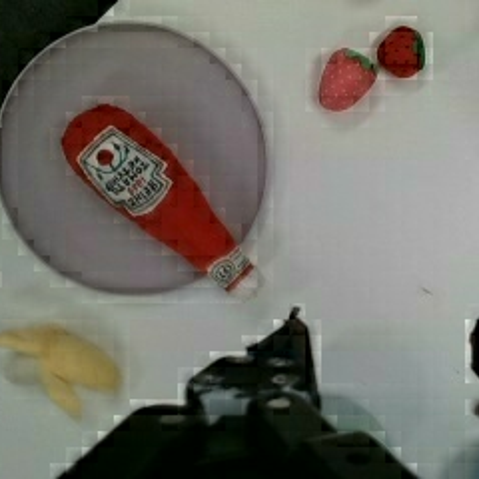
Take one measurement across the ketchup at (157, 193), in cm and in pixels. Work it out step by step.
Actual size ≈ 20.7 cm
Edge pixels: (76, 119), (256, 283)
Size in pixels = √((256 − 76)² + (283 − 119)²) = 244 px
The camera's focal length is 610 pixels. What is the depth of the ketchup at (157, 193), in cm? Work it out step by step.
Depth = focal length × actual size / size in pixels = 610 × 20.7 / 244 = 51.8 cm
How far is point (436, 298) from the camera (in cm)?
57.6
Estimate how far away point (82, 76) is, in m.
0.53
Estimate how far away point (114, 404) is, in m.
0.57
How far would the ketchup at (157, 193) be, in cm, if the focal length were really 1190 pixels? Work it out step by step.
Depth = focal length × actual size / size in pixels = 1190 × 20.7 / 244 = 101.0 cm
